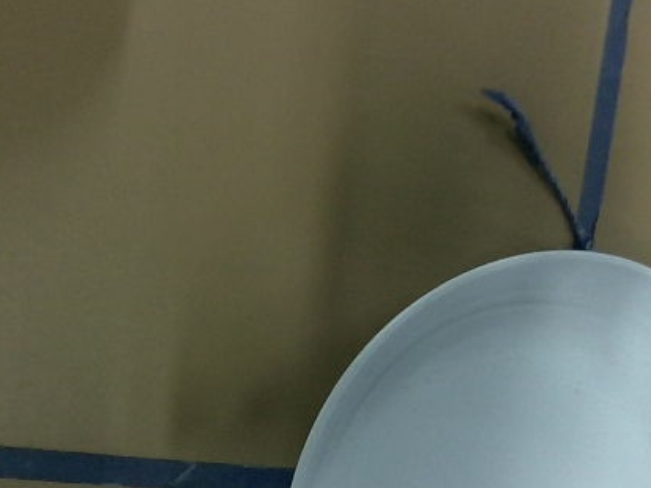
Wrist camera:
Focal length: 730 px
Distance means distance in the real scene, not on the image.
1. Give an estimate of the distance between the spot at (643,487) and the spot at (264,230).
Around 0.183 m.
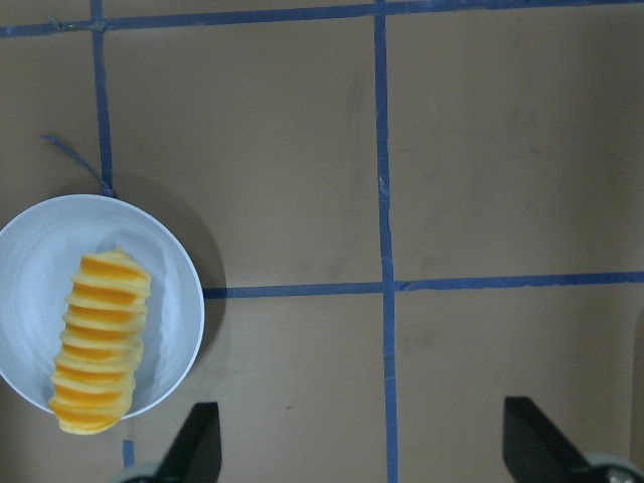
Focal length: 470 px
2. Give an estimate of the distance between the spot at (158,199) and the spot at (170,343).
Around 0.131 m.
